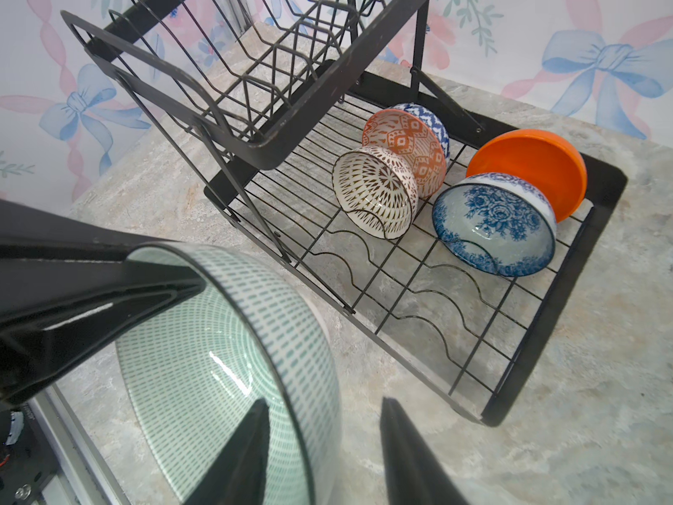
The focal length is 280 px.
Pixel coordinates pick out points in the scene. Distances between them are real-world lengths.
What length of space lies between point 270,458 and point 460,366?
0.241 meters

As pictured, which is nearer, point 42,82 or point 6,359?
point 6,359

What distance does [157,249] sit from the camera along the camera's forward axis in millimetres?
95

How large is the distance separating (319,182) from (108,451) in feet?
1.393

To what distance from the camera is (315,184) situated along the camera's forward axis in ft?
1.438

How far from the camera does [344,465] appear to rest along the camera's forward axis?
29.6 cm

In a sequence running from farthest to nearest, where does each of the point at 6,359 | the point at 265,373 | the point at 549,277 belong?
the point at 549,277, the point at 265,373, the point at 6,359

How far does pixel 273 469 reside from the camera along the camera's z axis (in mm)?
120

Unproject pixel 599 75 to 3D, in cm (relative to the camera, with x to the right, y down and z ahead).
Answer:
(33.2, -21.0, 37.4)

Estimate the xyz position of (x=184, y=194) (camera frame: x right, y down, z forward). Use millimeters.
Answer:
(-259, -91, 471)

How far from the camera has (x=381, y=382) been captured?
321mm

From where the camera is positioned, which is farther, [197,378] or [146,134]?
[146,134]

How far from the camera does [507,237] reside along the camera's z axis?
33.1 cm

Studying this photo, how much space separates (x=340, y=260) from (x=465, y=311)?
0.162 metres

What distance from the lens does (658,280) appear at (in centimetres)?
32.4

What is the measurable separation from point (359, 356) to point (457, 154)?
0.928 feet

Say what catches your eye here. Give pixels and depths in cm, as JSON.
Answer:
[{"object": "red-orange-and-white patterned bowl", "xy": [410, 140], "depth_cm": 38.5}, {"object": "blue floral bowl", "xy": [495, 227], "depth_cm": 33.9}, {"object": "plain orange bowl", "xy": [537, 166], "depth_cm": 30.9}]

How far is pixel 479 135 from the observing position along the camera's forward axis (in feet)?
1.228
